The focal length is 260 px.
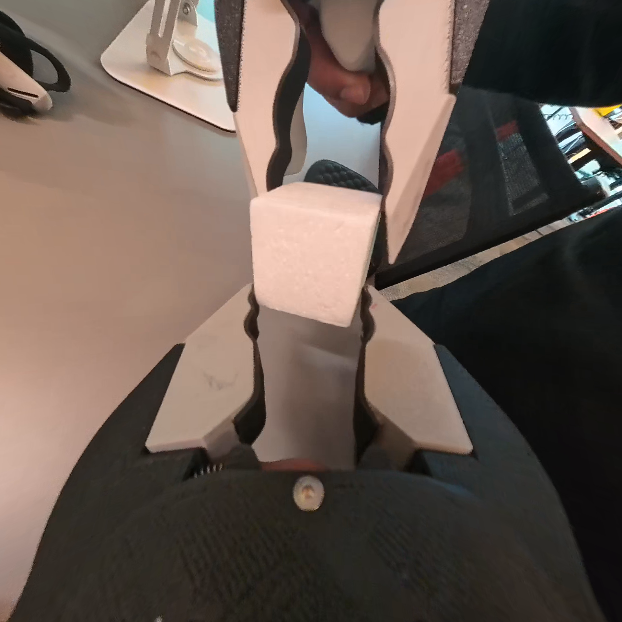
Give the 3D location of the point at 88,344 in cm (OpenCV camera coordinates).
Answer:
(-17.0, 2.6, 20.0)

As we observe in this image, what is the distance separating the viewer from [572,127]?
104.31 inches

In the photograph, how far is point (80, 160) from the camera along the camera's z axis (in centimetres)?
24.9

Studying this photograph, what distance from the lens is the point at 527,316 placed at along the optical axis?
217 mm

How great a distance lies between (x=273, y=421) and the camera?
0.769ft

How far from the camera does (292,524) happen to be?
0.046 meters

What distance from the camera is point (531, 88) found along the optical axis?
21.2 cm

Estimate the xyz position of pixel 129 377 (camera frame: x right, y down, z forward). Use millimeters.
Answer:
(-141, 52, 203)

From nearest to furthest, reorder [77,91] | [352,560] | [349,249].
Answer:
1. [352,560]
2. [349,249]
3. [77,91]

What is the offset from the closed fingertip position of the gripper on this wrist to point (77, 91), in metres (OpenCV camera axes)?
(-0.245, -0.216, 0.122)

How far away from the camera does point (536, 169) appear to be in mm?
264

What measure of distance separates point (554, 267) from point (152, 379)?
298 millimetres

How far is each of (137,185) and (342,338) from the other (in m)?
0.267

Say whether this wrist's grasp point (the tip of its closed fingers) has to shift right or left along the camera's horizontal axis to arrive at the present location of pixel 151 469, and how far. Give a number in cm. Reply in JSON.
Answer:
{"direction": "left", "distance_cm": 3.5}

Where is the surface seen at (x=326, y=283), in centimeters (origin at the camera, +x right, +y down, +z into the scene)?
(0.6, -1.1, 10.8)

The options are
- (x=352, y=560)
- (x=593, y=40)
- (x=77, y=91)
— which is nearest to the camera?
(x=352, y=560)

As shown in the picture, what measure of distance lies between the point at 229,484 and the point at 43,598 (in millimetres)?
30

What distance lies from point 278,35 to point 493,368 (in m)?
0.257

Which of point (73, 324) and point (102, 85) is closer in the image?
point (73, 324)

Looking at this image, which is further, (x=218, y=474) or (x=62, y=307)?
(x=62, y=307)

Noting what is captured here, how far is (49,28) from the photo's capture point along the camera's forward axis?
0.288 metres

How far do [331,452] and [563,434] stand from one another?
0.560 feet

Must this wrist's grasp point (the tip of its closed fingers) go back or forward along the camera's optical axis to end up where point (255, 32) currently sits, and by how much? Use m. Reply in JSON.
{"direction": "back", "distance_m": 0.047}

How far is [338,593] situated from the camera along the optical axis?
0.128ft

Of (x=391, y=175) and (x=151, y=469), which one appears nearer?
(x=151, y=469)

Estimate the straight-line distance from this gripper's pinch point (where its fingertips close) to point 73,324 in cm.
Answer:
19.0

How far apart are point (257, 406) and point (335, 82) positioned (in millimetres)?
162
